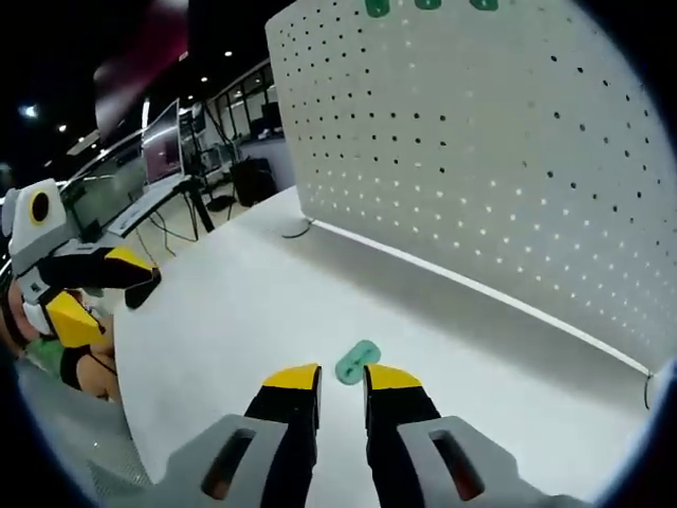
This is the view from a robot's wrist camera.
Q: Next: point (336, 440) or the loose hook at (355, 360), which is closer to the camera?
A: Pretty sure it's point (336, 440).
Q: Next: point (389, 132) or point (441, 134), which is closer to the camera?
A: Pretty sure it's point (441, 134).
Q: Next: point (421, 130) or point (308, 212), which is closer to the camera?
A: Pretty sure it's point (421, 130).
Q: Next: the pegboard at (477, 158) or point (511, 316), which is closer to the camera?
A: Pretty sure it's the pegboard at (477, 158).
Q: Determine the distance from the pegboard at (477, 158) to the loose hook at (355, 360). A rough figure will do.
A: It's about 21 cm.
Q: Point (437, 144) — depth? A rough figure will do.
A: Roughly 17 cm.
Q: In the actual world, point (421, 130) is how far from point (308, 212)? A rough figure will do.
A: The distance is about 25 cm.
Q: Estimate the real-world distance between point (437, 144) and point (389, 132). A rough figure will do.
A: My estimate is 5 cm.
